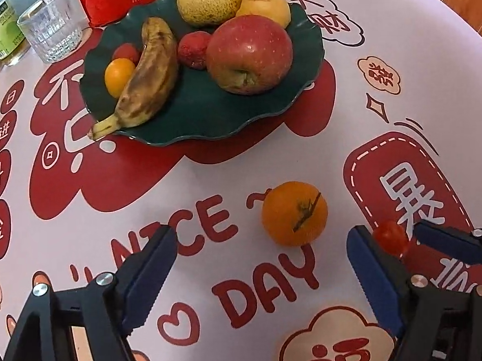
compared to the small tomato seen at (390, 236), the orange seen at (294, 213) is more to the left in this shot.
Horizontal move in the image needed to bring the green plate seen at (206, 111) to the small tomato seen at (390, 236): right.
Along the camera's depth axis, the orange seen at (294, 213) relative to the green plate seen at (206, 111) is closer.
In image terms, the vertical direction the green plate seen at (206, 111) must move to reach the small tomato seen at (390, 236) is down.
In image terms, the vertical direction the green plate seen at (206, 111) must move to reach the orange seen at (294, 213) is down.
